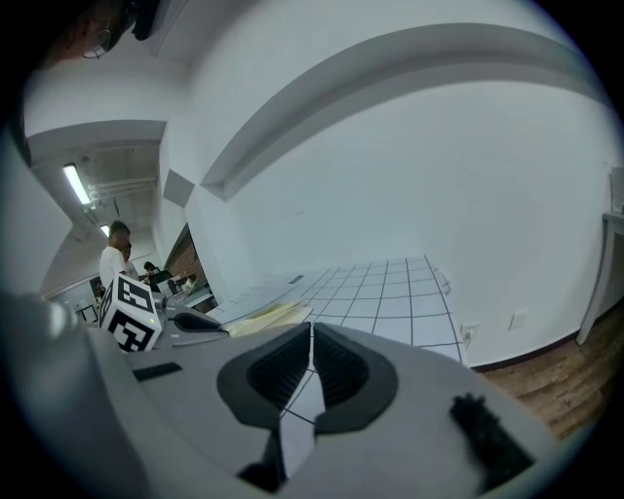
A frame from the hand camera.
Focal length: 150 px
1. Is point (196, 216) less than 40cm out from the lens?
No.
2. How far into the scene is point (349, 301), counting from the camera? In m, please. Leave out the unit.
0.357
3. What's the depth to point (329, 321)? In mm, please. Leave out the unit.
308
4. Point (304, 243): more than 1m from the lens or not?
No.
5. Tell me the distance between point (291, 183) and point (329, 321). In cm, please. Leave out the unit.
58.3
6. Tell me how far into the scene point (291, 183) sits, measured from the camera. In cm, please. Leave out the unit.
63.8
